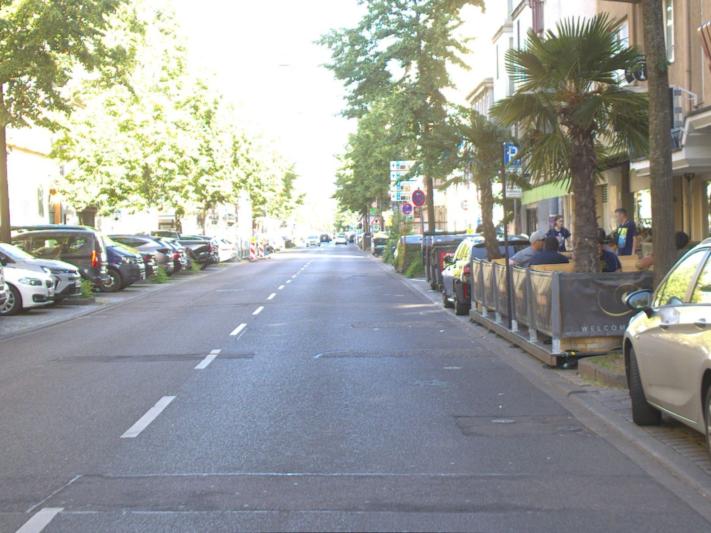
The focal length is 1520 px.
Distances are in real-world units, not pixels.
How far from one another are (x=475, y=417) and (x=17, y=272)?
55.6 ft

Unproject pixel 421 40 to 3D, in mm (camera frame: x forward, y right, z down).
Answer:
(49762, 2139, -7355)

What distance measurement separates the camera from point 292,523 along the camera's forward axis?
8.00m

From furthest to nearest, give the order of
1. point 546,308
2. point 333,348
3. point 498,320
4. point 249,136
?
1. point 249,136
2. point 498,320
3. point 333,348
4. point 546,308

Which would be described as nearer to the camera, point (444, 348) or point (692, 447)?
point (692, 447)

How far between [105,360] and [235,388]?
401 cm

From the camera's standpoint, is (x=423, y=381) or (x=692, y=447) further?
(x=423, y=381)

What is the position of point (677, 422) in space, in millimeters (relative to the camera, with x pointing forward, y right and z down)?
(11735, 2479, 1196)

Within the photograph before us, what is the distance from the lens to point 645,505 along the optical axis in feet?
28.2

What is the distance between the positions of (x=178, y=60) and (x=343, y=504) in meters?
55.1

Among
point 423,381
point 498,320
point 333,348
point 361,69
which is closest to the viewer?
point 423,381

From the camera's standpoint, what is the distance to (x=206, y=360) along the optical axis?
1814 cm

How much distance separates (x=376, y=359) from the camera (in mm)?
18164

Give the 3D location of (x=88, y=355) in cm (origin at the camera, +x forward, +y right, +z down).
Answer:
(1954, -343, 113)

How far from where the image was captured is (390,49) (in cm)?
5285

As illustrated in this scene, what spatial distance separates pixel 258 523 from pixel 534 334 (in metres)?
11.7

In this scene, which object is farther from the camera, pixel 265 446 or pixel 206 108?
pixel 206 108

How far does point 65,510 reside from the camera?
27.3 ft

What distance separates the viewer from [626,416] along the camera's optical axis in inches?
482

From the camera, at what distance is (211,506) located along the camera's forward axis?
842 centimetres

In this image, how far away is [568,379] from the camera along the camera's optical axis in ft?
51.1

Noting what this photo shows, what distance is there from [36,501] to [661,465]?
4050 millimetres

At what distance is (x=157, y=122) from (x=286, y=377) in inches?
1859
